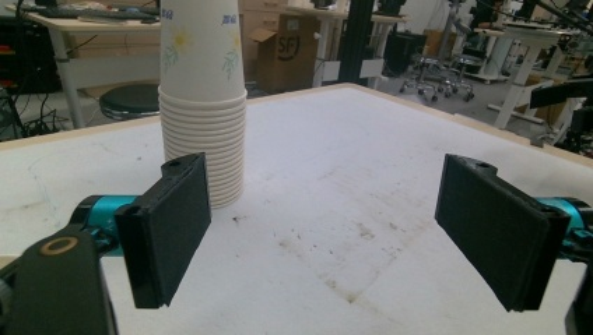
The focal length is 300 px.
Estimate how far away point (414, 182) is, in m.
0.36
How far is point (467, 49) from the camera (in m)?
4.00
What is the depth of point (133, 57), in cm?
170.1
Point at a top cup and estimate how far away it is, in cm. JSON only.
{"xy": [203, 78], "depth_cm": 22.1}
